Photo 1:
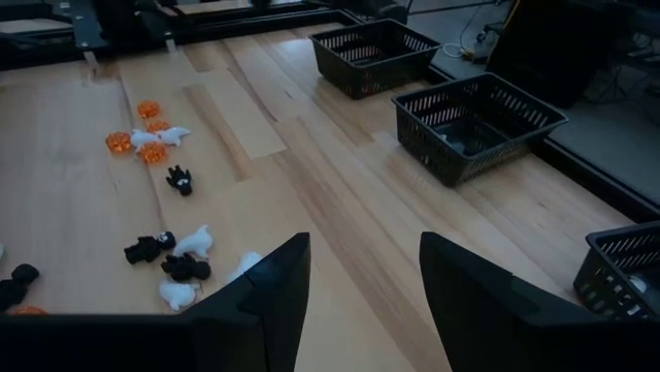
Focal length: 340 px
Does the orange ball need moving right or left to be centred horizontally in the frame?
right

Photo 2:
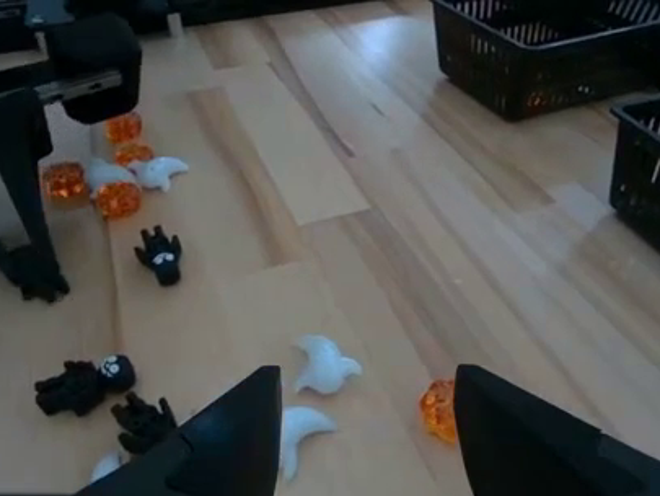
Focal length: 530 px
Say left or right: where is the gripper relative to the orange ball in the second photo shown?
left

